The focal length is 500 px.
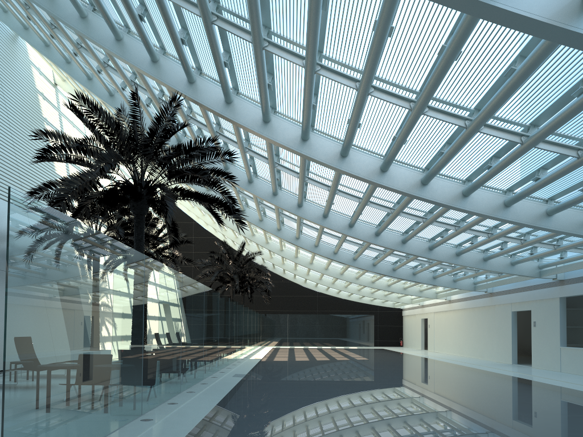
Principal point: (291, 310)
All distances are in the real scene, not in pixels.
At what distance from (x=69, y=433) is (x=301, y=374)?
36.9ft

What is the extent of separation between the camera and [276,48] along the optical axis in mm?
8244

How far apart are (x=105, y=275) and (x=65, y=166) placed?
19.0m

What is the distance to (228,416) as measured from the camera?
27.5ft

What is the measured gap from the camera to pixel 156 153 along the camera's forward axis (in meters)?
11.5

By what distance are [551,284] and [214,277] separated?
692 inches

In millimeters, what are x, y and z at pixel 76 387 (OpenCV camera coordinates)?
(-2439, 874, 5632)

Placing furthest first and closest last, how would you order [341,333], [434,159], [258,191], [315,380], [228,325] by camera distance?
[341,333]
[228,325]
[258,191]
[315,380]
[434,159]

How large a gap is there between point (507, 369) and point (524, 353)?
39.5 feet

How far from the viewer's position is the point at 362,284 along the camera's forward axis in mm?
29317

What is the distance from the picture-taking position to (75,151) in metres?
10.4

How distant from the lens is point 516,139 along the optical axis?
26.9ft

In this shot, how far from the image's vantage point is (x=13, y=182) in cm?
1752

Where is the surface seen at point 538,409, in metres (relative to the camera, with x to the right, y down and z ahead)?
(4.62, 1.86, 9.30)

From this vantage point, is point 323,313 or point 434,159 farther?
point 323,313

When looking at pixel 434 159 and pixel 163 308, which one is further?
pixel 434 159

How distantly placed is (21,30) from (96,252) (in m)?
16.1

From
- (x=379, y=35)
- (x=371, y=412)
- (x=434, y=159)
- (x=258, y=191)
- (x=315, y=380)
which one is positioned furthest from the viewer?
(x=258, y=191)

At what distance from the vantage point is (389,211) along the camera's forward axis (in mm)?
14276

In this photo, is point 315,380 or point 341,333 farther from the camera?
point 341,333

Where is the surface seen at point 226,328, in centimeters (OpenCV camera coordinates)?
(-244, 65, 1861)

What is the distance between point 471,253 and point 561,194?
6449 mm

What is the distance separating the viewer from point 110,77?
1495cm
